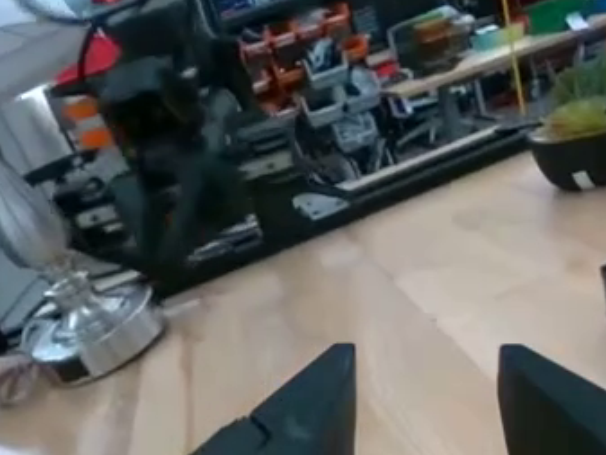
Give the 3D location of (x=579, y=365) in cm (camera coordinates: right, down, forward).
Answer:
(16.4, 8.2, 32.4)

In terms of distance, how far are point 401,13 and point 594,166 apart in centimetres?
325.9

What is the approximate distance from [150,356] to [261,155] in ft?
0.817

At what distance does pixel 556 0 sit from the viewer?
2.604 m

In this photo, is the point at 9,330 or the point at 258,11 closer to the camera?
the point at 9,330

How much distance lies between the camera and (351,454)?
94mm

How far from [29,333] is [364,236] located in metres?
0.379

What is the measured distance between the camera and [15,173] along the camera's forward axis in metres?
0.565

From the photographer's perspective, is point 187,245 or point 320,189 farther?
point 320,189

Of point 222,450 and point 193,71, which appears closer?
point 222,450

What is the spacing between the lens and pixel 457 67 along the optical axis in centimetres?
259.7

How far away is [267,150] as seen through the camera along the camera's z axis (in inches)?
17.15

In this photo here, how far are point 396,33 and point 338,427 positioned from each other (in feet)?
10.045

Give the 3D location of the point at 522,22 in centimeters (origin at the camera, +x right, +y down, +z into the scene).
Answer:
(106.3, -99.1, 278.6)

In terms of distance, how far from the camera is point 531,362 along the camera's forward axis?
91 mm

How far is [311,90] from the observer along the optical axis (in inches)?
90.51

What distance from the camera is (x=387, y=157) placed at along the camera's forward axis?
2.474 m

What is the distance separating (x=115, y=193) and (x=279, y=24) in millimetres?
1885

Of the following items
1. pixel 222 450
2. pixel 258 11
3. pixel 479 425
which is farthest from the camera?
pixel 258 11

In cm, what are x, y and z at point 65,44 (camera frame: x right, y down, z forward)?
(-21.0, -16.2, 56.0)

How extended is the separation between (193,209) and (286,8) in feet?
6.308

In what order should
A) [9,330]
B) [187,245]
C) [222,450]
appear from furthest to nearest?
[9,330], [187,245], [222,450]

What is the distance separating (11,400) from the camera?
0.583 metres
